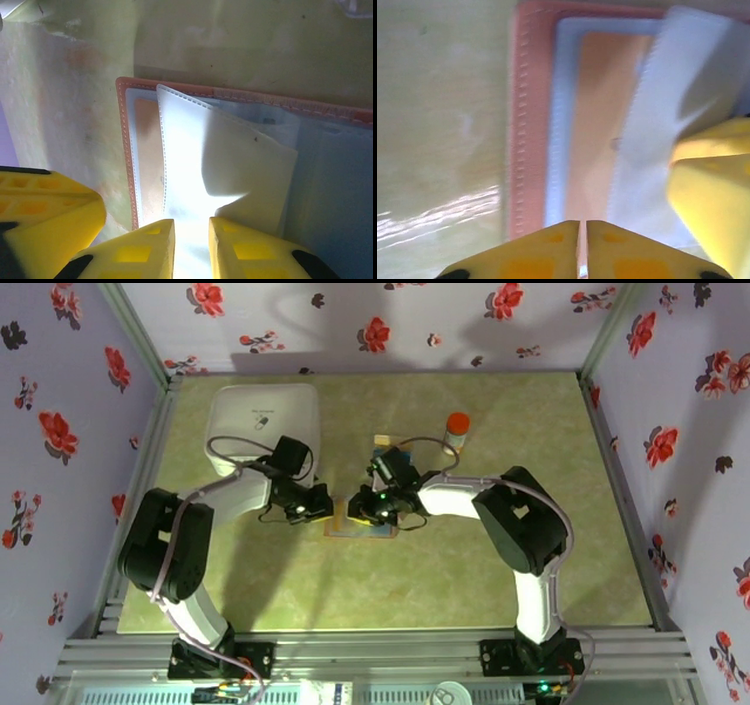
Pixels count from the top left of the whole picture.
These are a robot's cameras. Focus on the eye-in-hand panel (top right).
How much left-right adjustment before the fingers are lined up with the card holder at (529, 120)? Use metres. Answer in JSON. Count right as positive.
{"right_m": -0.018}
Give me the depth of the card holder at (529, 120). Use metres. Answer in JSON.
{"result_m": 0.107}
